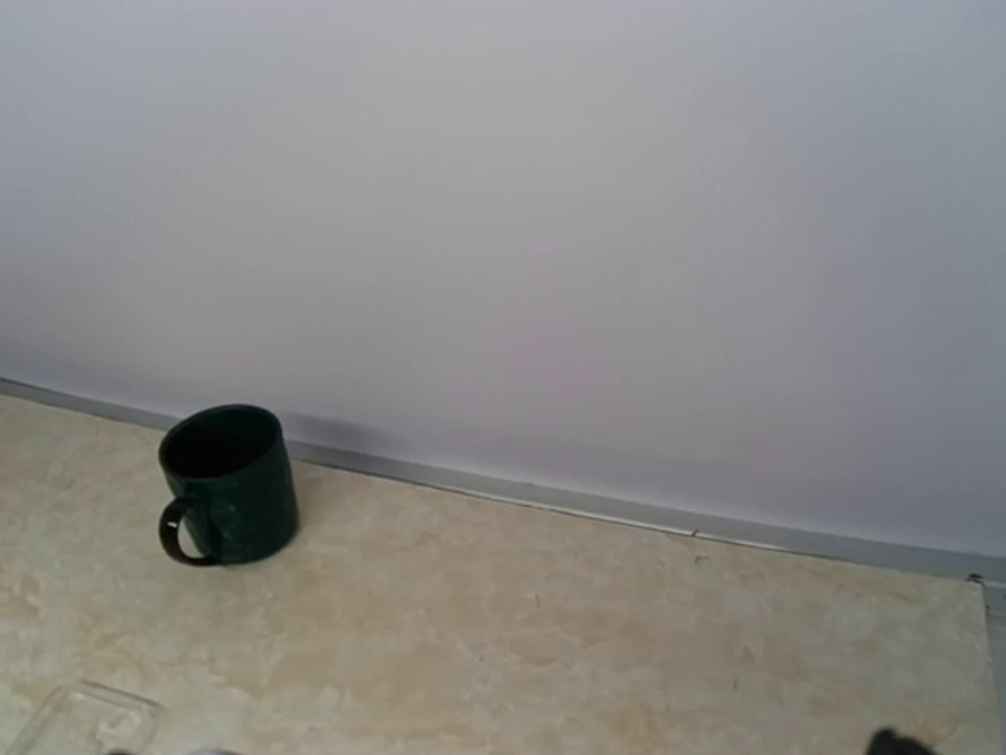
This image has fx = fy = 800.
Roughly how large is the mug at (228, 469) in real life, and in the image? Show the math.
Physical size ≈ 11.7 cm
Opposite edges: (228, 405), (228, 565)
Apparent size = 565 - 405 = 160 px
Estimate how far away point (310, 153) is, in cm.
54.5
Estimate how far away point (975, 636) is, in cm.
46.4
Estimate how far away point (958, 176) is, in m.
0.42
